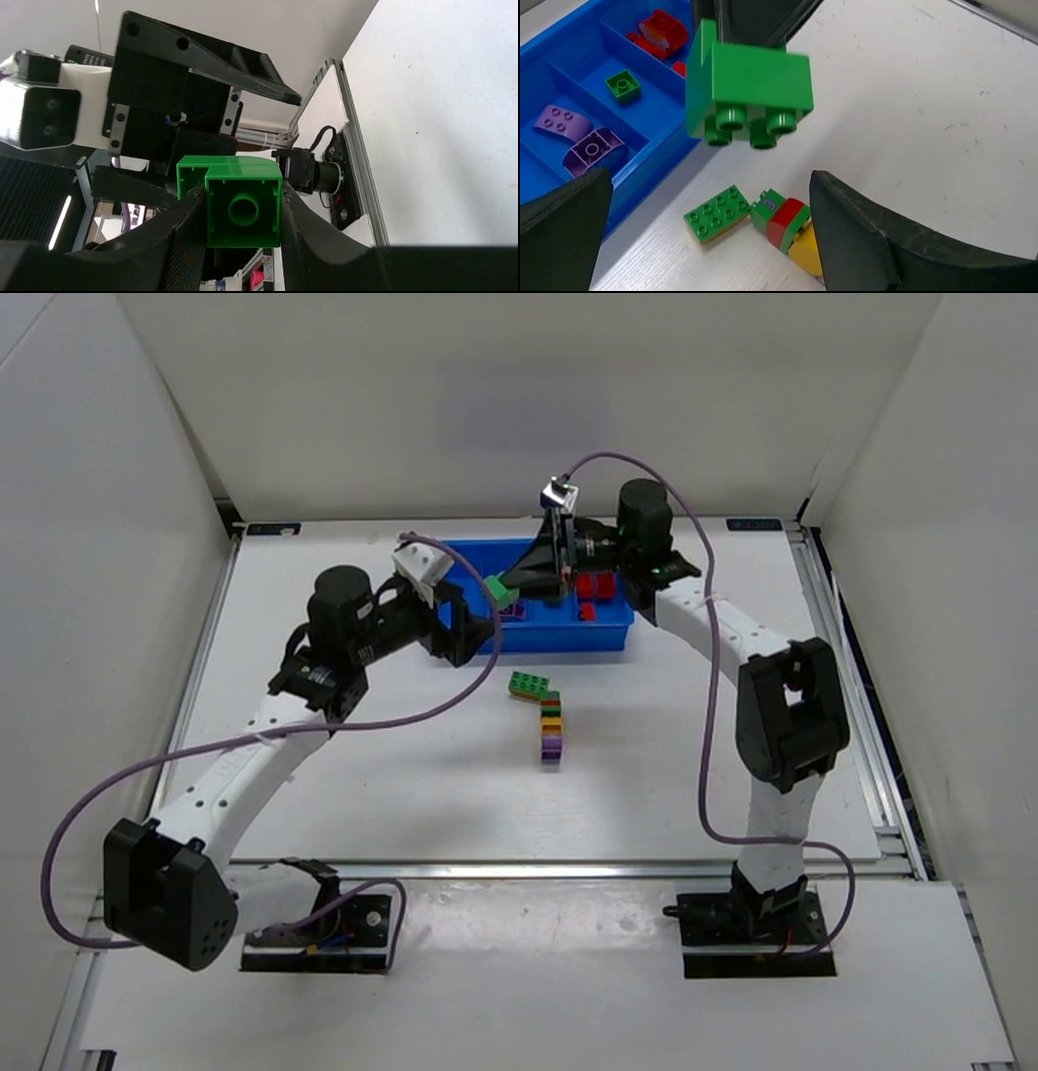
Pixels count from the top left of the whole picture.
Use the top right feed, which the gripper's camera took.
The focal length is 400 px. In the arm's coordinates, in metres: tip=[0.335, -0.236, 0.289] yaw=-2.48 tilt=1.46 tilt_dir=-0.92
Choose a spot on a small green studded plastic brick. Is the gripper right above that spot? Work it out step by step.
Small green studded plastic brick: pixel (750, 85)
Going straight down, the gripper lands at: (708, 178)
Offset right in the picture ~ 0.011 m
Offset up in the picture ~ 0.007 m
Picture right, in the arm's axes = (cos(yaw), sin(yaw)) = (cos(-2.48), sin(-2.48)) = (-0.789, -0.614)
Picture up, in the arm's axes = (-sin(yaw), cos(yaw)) = (0.614, -0.789)
Move = offset right * picture right + offset up * picture up = 0.011 * (-0.789, -0.614) + 0.007 * (0.614, -0.789) = (-0.004, -0.012) m
Goal = tip + move = (0.335, -0.236) + (-0.004, -0.012) = (0.331, -0.248) m
Distance to move = sqrt((-0.004)**2 + (-0.012)**2) = 0.013 m
Lined up (within 0.02 m)? 0.013 < 0.02, so yes
